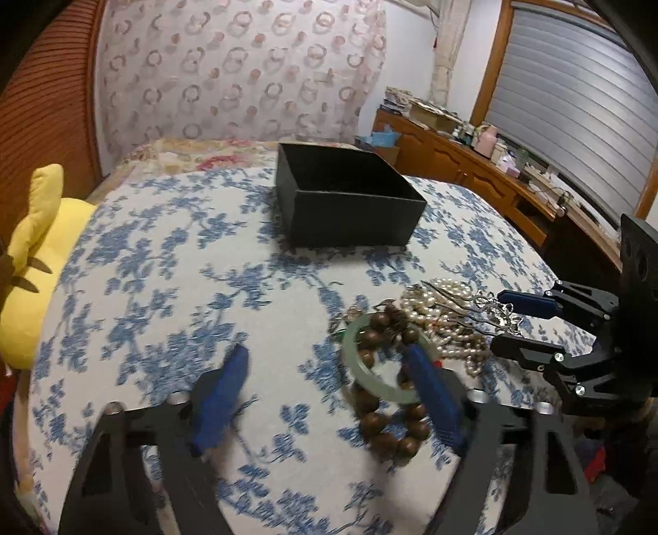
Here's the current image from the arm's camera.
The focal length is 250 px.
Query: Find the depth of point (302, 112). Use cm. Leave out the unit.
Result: 176.0
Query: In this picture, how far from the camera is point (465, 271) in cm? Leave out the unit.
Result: 25.5
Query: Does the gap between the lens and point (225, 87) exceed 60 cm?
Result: yep
